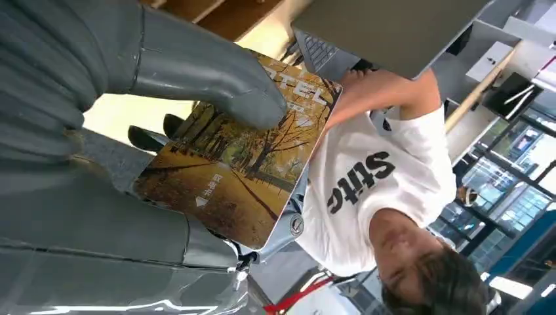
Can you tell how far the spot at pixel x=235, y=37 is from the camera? 26.5 centimeters
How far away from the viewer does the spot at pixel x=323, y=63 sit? 61.6 centimeters
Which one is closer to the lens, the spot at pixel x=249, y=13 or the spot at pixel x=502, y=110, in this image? the spot at pixel x=249, y=13
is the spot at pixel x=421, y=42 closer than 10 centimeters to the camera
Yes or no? no
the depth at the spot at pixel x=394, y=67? 35.0 centimeters
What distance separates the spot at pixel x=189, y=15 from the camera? 24.9 centimeters
